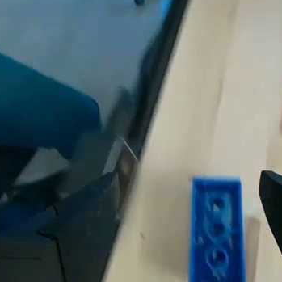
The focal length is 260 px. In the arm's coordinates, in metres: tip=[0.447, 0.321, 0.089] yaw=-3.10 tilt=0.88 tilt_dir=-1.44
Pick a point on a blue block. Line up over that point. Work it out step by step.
Blue block: pixel (218, 229)
Going straight down, the gripper lands at: (195, 214)
Gap right in the picture ≈ 0.014 m
Gap up in the picture ≈ -0.009 m
Picture right, in the arm's axes = (cos(yaw), sin(yaw)) = (cos(-3.10), sin(-3.10)) = (-0.999, -0.042)
Picture up, in the arm's axes = (-sin(yaw), cos(yaw)) = (0.042, -0.999)
Move = gap right × picture right + gap up × picture up = 0.014 × (-0.999, -0.042) + (-0.009) × (0.042, -0.999) = (-0.014, 0.008) m
Target = tip + move = (0.447, 0.321) + (-0.014, 0.008) = (0.433, 0.329) m
Distance to move = √((-0.014)² + 0.008²) = 0.016 m
Lined up before moving (within 0.02 m)? 0.016 < 0.02, so yes
